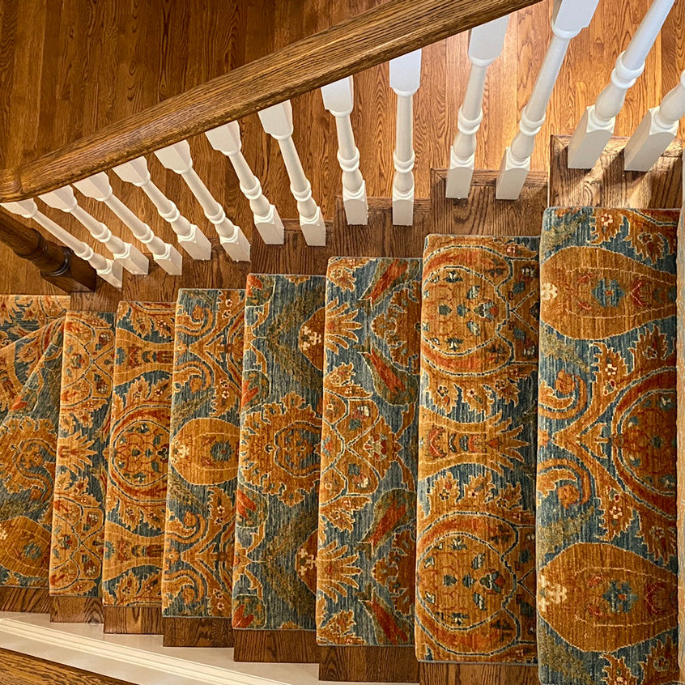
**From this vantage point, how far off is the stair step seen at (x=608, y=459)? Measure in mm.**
2042 millimeters

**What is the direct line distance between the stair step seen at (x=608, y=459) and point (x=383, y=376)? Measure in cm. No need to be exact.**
70 centimeters

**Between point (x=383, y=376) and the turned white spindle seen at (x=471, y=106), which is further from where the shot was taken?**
point (x=383, y=376)

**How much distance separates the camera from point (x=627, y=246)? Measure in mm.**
2126 millimeters

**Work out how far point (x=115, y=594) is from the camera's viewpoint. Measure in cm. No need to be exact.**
295 centimeters

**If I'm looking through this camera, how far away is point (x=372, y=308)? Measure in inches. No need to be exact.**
101 inches

